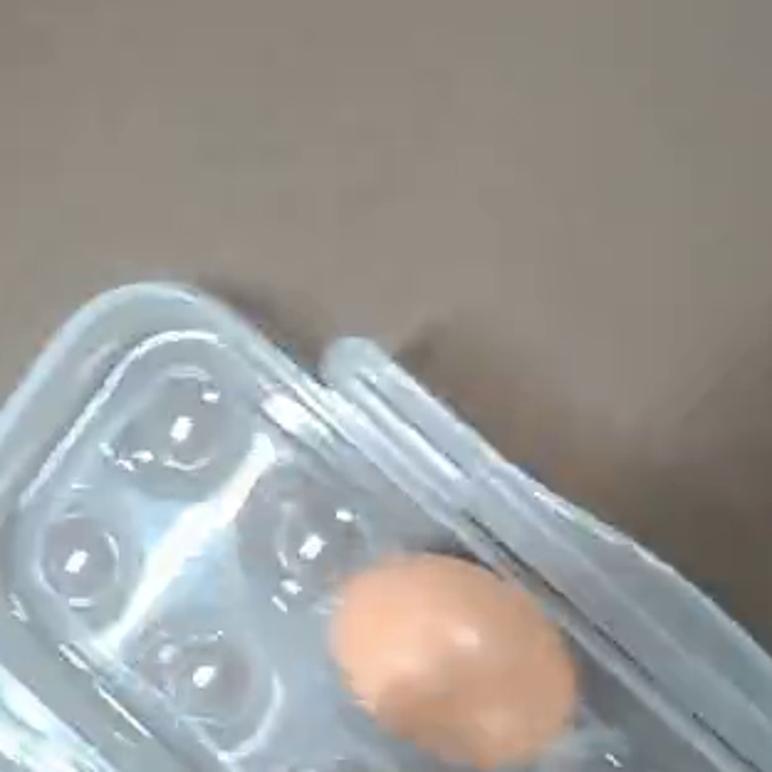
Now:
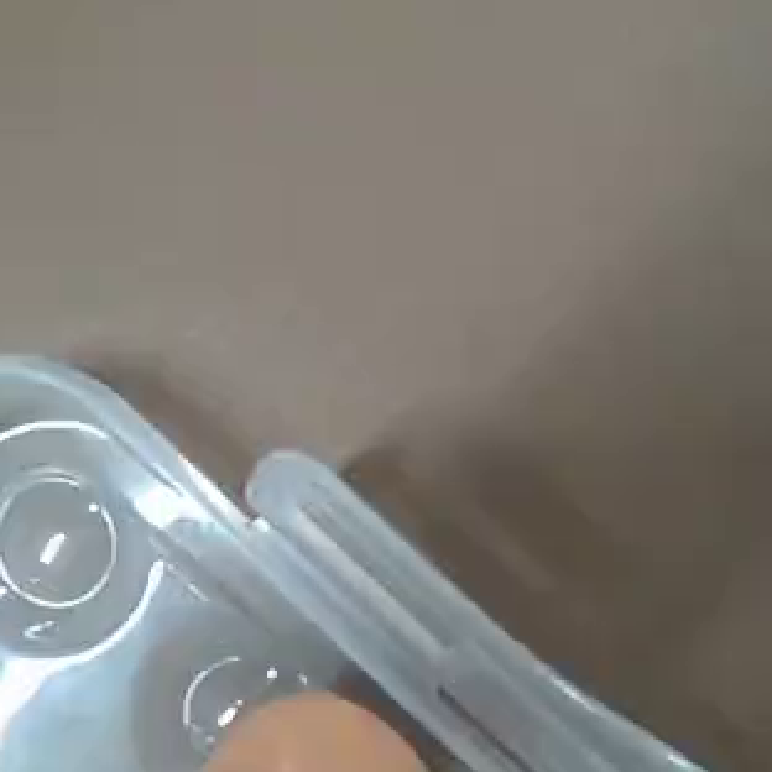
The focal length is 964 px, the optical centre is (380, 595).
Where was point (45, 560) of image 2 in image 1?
[178, 435]
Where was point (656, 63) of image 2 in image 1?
[622, 47]
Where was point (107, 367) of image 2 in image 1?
[222, 290]
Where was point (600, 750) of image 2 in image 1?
[574, 545]
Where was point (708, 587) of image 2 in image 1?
[665, 439]
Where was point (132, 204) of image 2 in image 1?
[238, 169]
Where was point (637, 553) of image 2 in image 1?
[612, 415]
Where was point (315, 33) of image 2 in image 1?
[369, 36]
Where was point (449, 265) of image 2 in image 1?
[470, 206]
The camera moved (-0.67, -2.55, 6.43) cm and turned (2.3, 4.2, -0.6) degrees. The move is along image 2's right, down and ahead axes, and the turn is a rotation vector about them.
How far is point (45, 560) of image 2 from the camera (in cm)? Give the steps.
Same point in image 1: (178, 435)
Lens distortion: small
Without the rotation = (178, 435) rotated by (-2.3, -4.2, 0.6) degrees = (106, 469)
Parallax in y = 469 - 560 = -91 px
Pixels from centre = 469 - 595 = -126 px
Depth = (focal length * move down - pixels from centre * move ahead) / parallax = (964 * (-2.55) - (-126) * 6.43) / (-91) = (-2458.2 - (-810.18)) / (-91) = -1648.02 / (-91) = 18.1 cm
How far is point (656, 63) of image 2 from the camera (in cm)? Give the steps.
Same point in image 1: (622, 47)
Lens distortion: small
Without the rotation = (622, 47) rotated by (-2.3, -4.2, 0.6) degrees = (549, 107)
Parallax in x = 549 - 656 = -107 px
Pixels from centre = 549 - 380 = 169 px
Depth = (focal length * move right - pixels from centre * move ahead) / parallax = (964 * (-0.67) - 169 * 6.43) / (-107) = (-645.88 - 1086.67) / (-107) = -1732.55 / (-107) = 16.2 cm
